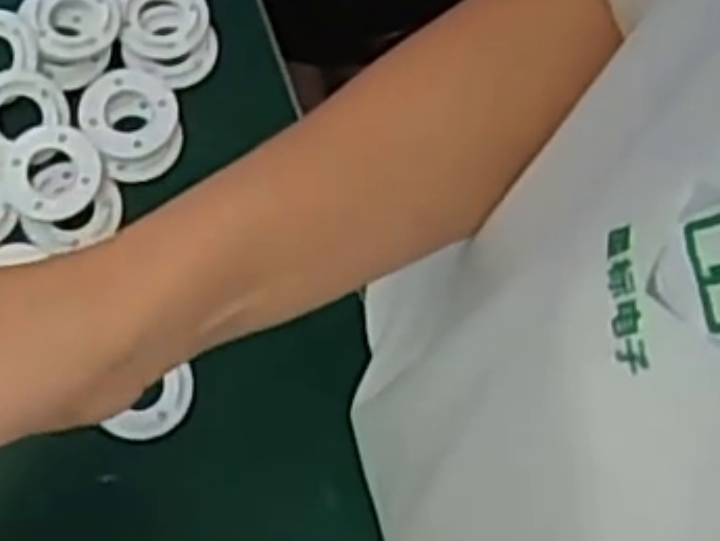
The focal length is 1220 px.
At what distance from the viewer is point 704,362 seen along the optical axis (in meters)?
0.258

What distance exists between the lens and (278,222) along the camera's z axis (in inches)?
14.38

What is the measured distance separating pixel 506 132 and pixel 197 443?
19.7 centimetres

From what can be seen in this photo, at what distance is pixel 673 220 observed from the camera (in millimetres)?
262

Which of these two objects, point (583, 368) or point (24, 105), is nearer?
point (583, 368)

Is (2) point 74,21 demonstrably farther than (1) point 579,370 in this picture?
Yes

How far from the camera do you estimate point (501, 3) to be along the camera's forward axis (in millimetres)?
396

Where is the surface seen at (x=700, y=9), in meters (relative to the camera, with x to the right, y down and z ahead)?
(0.078, -0.061, 0.292)

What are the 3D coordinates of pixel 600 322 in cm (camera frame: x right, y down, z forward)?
(5.1, 1.1, 27.8)

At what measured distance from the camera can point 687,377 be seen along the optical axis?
260 millimetres

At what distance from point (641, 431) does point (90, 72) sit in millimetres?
355

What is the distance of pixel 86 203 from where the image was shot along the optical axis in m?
0.528

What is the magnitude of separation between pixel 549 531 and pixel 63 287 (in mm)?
141

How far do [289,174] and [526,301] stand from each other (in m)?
0.086

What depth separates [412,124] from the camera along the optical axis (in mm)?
384

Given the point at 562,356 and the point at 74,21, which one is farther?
the point at 74,21

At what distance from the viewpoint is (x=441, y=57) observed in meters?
0.390

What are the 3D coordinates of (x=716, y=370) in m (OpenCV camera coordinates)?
(0.069, 0.019, 0.256)

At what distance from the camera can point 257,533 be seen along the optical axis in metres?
0.503

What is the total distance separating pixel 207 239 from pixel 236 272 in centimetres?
1.3

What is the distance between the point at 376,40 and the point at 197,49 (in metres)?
0.512
